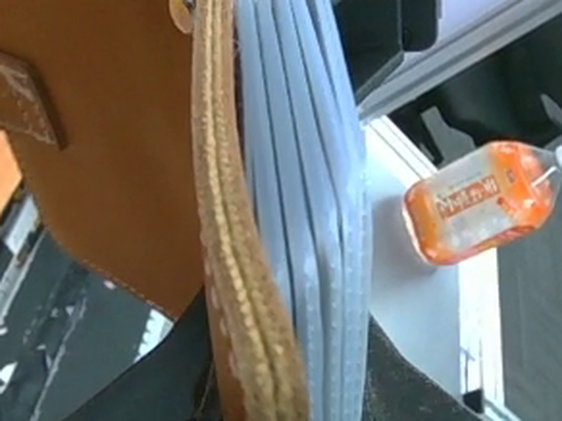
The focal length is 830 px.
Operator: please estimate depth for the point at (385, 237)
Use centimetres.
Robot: It's roughly 90.6 centimetres from the lens.
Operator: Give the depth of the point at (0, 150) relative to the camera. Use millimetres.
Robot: It's roughly 559 millimetres from the lens.
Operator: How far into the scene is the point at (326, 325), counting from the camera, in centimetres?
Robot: That's 9.1 centimetres.
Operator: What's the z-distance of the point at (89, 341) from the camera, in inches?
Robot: 21.6 inches.
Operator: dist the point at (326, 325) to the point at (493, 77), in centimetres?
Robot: 269.5 centimetres
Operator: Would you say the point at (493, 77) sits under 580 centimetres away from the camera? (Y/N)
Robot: Y
